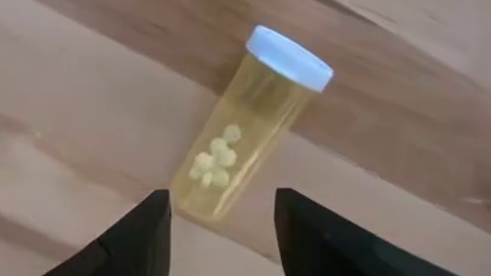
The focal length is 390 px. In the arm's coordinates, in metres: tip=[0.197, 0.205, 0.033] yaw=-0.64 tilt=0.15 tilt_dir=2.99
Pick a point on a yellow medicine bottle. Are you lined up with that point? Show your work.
Yellow medicine bottle: at (250, 125)
Going straight down, the gripper lands at: (233, 144)
Offset right in the image ≈ 0.006 m
Offset up in the image ≈ 0.007 m
Image right, in the arm's axes = (cos(yaw), sin(yaw)) = (cos(-0.64), sin(-0.64)) = (0.802, -0.597)
Image up, in the arm's axes = (-sin(yaw), cos(yaw)) = (0.597, 0.802)
Move = offset right × image right + offset up × image up = 0.006 × (0.802, -0.597) + 0.007 × (0.597, 0.802) = (0.009, 0.002) m
Target = tip + move = (0.197, 0.205) + (0.009, 0.002) = (0.206, 0.207) m
Length of the move = √(0.009² + 0.002²) = 0.009 m
Lined up (within 0.02 m)? 0.009 < 0.02, so yes
